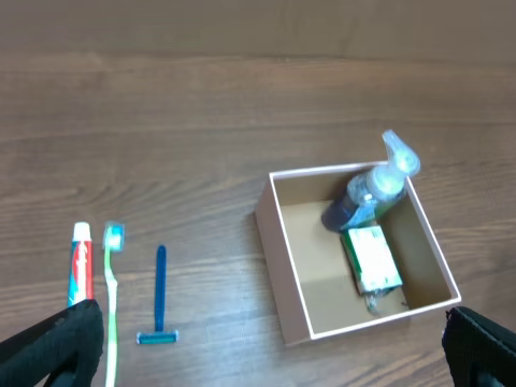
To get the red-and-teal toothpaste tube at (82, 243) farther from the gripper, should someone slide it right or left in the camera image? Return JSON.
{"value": "left"}
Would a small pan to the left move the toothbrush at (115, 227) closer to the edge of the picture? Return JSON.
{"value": "no"}
